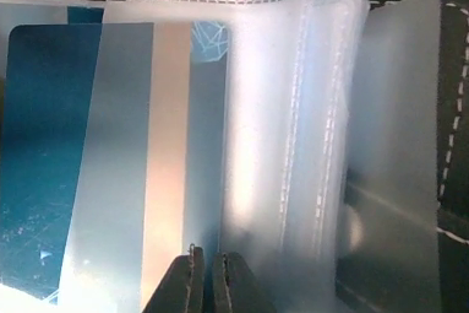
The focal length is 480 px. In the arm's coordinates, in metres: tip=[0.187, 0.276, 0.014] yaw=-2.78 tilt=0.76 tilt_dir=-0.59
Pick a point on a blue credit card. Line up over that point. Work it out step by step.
Blue credit card: pixel (110, 172)
Where the gripper would land: (208, 280)
Offset right in the image ≈ -0.022 m
Offset up in the image ≈ 0.022 m
Image right, in the arm's axes = (cos(yaw), sin(yaw)) = (cos(-2.78), sin(-2.78)) = (-0.935, -0.354)
Image up, in the arm's axes = (-sin(yaw), cos(yaw)) = (0.354, -0.935)
Move = offset right · image right + offset up · image up = -0.022 · (-0.935, -0.354) + 0.022 · (0.354, -0.935) = (0.028, -0.013) m
New position = tip + move = (0.187, 0.276) + (0.028, -0.013) = (0.215, 0.263) m
Length of the move = √(0.028² + (-0.013)²) = 0.031 m
Lined up to begin with (within 0.02 m)? 0.031 ≥ 0.02, so no
